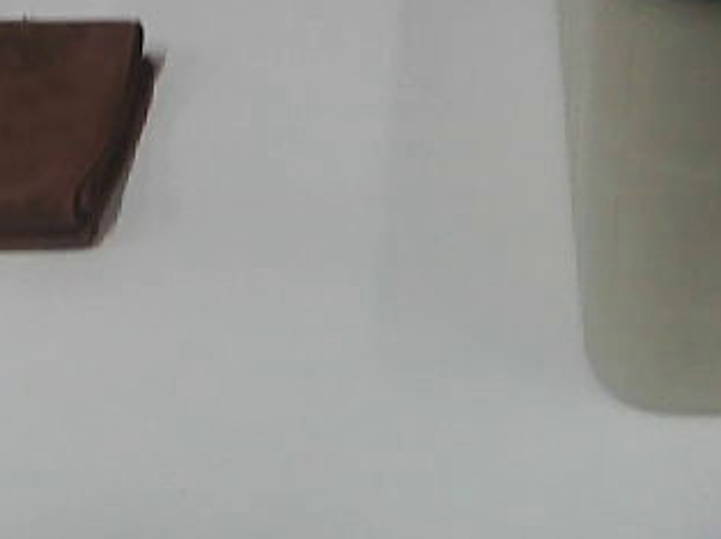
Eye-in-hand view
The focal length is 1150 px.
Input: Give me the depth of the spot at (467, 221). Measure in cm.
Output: Close to 54.4 cm.
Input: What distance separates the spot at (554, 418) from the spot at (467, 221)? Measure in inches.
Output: Approximately 4.7 in.
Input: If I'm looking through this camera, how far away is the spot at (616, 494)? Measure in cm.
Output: About 43.8 cm from the camera.
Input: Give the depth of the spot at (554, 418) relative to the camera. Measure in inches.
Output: 18.3 in or so.
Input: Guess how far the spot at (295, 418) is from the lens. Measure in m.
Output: Maybe 0.472 m.
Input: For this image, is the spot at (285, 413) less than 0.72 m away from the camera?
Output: yes
